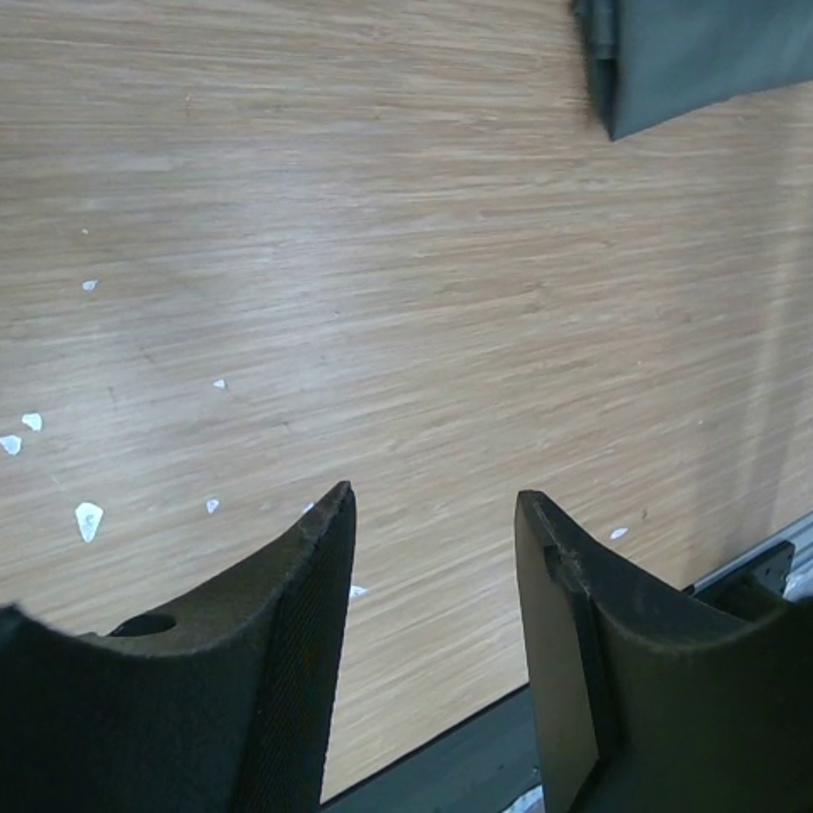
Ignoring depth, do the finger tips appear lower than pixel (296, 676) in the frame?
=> no
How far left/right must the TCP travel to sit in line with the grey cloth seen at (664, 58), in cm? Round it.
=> 11 centimeters right
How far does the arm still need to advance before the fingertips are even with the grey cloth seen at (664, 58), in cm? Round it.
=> approximately 27 centimeters
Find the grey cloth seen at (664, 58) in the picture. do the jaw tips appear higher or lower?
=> lower
